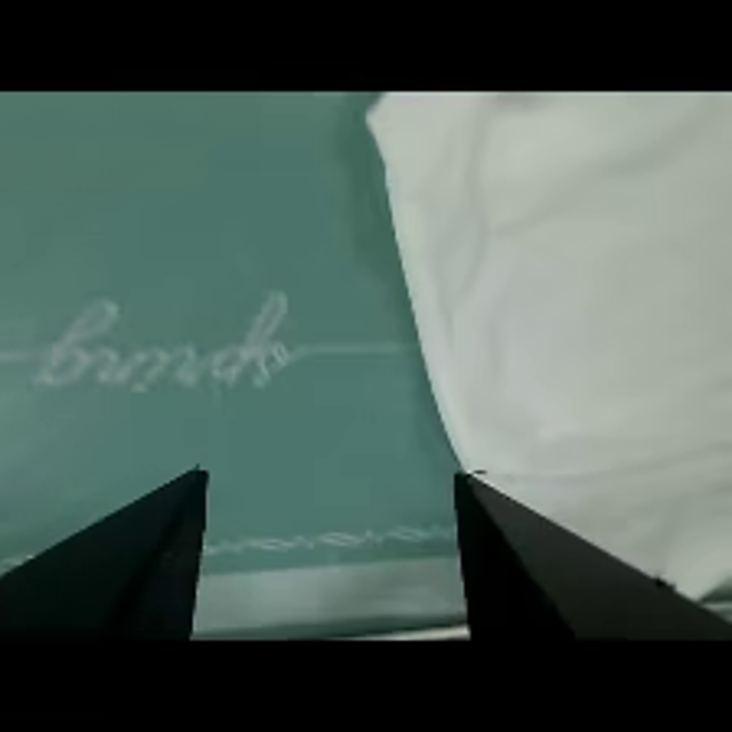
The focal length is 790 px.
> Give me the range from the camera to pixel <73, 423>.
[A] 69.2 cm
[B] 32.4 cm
[B]
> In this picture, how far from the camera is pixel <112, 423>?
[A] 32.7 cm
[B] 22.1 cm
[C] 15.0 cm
[A]
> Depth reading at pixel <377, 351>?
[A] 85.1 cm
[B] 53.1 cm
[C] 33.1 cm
[C]
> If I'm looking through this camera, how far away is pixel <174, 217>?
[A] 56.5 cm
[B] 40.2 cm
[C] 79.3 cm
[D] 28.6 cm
[D]
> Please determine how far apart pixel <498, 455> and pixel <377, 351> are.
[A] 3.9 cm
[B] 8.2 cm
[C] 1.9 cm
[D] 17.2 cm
[B]
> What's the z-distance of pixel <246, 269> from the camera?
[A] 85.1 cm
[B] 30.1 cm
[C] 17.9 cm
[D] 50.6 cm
[B]
